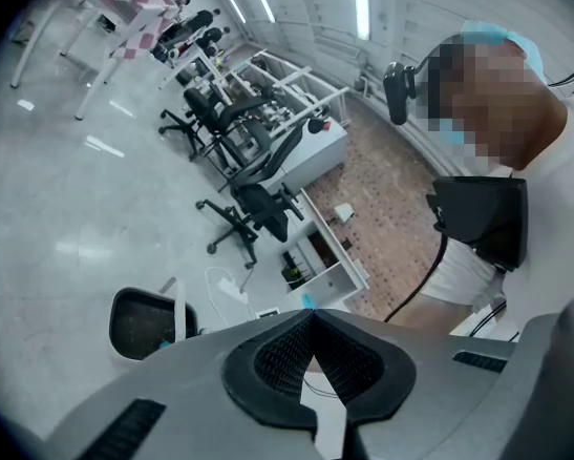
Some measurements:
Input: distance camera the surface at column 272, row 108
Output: 2.00 m
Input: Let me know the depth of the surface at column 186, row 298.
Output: 0.69 m
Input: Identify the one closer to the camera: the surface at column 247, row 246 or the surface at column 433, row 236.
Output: The surface at column 247, row 246
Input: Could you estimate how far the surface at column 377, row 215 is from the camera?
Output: 1.89 m
